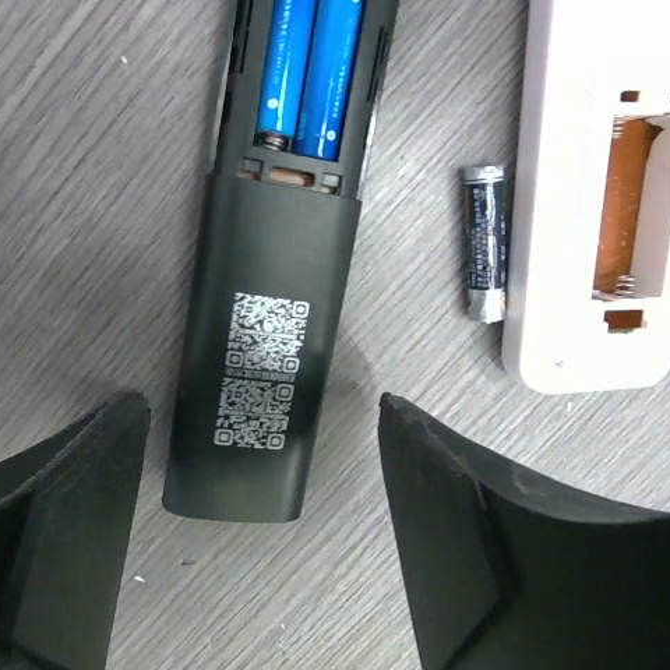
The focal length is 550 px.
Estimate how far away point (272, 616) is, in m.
0.176
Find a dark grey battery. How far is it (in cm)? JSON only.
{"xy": [485, 260], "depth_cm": 14.8}
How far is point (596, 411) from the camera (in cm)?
17.3
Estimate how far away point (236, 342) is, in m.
0.138
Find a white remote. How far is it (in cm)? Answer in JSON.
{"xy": [607, 210], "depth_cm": 14.8}
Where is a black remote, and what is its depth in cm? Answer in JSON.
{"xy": [258, 376], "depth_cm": 14.1}
